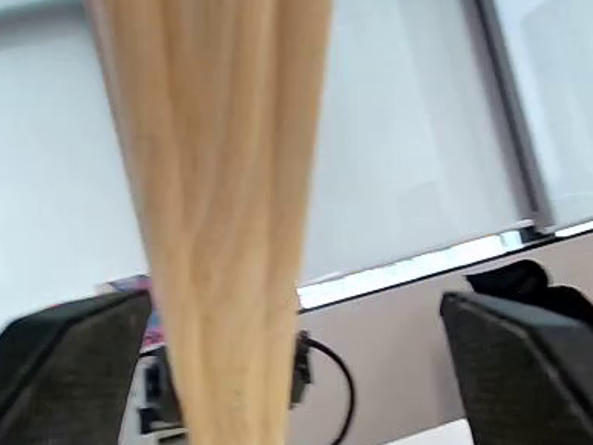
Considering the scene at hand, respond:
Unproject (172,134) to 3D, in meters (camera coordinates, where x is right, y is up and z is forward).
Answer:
(-0.025, 0.017, 0.095)

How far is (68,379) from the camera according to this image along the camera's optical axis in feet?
0.21

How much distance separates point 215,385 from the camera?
0.390ft

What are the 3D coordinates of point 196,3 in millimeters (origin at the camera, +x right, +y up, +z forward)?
(-17, 37, 87)

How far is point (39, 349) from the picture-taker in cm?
6.1

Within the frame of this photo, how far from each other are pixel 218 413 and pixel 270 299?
0.04m

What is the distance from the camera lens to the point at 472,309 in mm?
88

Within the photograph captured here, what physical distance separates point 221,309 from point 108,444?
0.04 metres

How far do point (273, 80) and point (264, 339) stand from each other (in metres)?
0.06

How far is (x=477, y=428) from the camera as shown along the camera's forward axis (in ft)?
0.28

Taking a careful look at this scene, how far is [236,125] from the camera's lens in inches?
3.62

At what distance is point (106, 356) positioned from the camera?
0.250 ft

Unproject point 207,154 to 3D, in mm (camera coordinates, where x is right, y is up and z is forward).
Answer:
(-18, 13, 95)

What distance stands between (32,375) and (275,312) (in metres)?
0.06

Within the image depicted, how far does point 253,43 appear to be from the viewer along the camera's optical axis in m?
0.09

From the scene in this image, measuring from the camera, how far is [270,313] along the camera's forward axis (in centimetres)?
11.3
